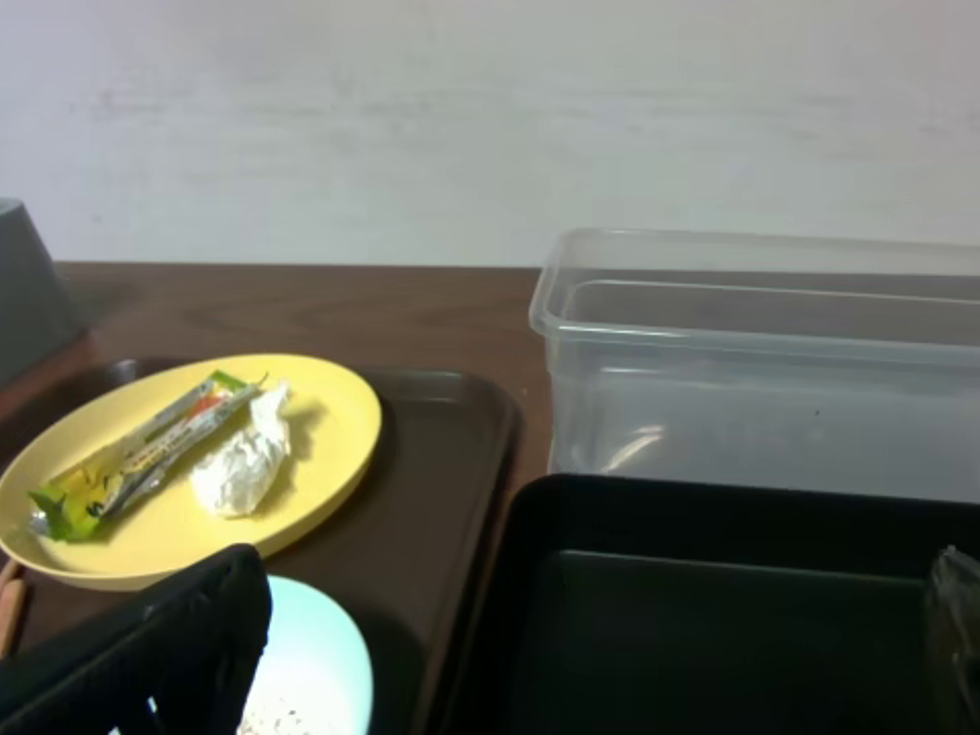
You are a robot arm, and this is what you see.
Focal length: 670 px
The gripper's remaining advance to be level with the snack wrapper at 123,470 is 21.0 centimeters.
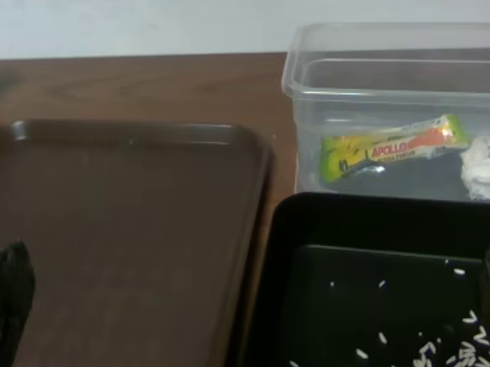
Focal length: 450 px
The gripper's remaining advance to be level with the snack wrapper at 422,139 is 23.7 centimeters.
